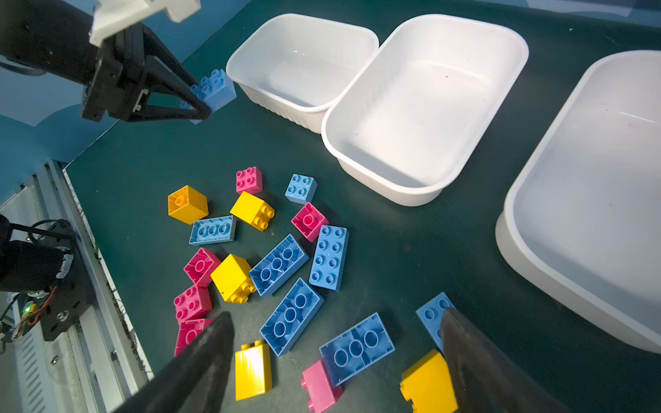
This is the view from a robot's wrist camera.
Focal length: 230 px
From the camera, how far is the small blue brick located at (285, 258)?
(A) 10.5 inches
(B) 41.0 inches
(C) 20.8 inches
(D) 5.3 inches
(A)

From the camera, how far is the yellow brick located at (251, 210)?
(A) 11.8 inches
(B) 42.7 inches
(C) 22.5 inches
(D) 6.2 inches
(A)

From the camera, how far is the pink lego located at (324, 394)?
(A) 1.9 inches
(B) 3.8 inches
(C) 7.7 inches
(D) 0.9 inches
(C)

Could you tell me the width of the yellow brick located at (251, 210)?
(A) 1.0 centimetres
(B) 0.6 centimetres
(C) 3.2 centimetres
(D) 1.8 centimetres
(C)

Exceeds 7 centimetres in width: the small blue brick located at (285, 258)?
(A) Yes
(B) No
(B)

